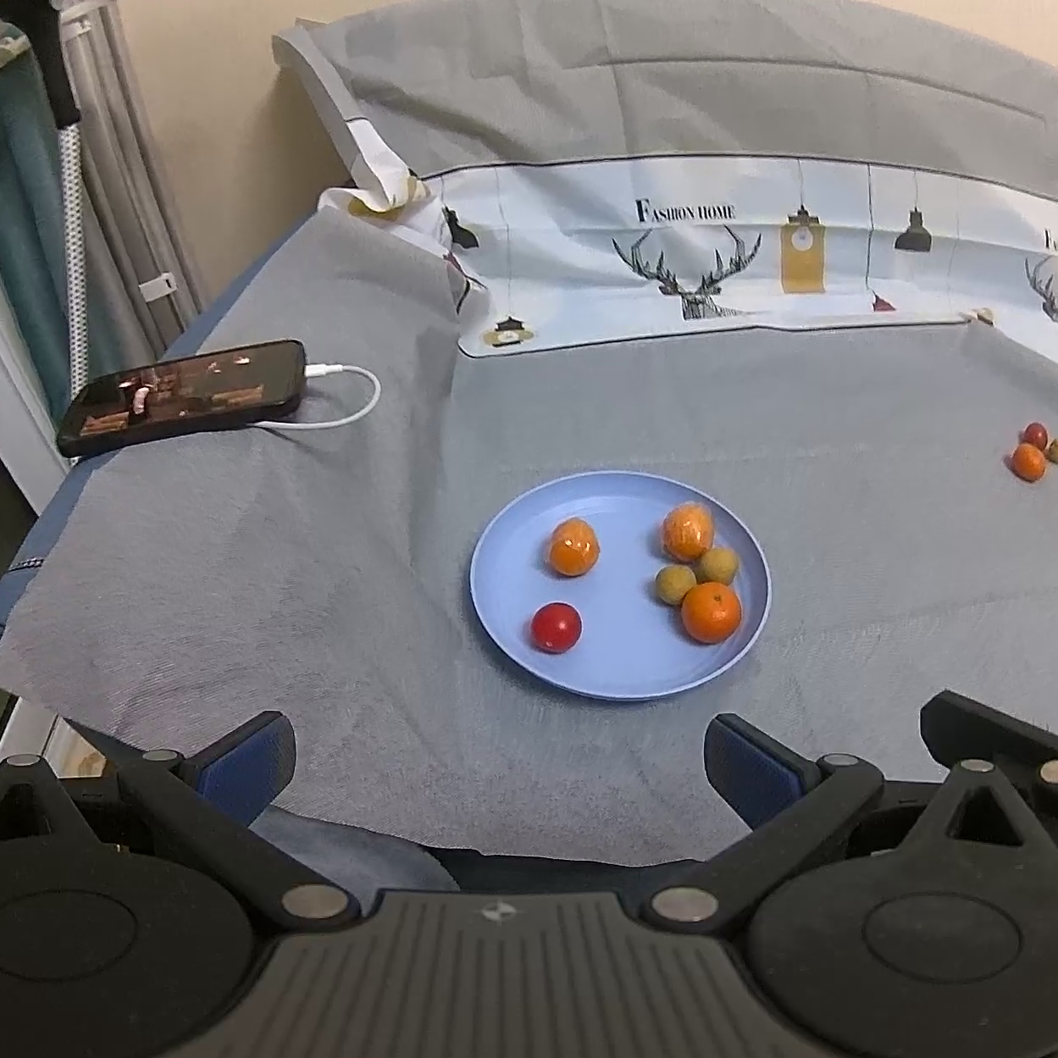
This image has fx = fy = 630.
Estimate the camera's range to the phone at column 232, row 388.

That's 34.6cm.

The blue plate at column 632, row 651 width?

roughly 20.1cm

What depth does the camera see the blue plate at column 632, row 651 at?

39.2cm from the camera.

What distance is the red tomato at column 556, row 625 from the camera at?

Estimated at 38.7cm.

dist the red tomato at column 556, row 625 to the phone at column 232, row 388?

About 24.7cm, straight-line.

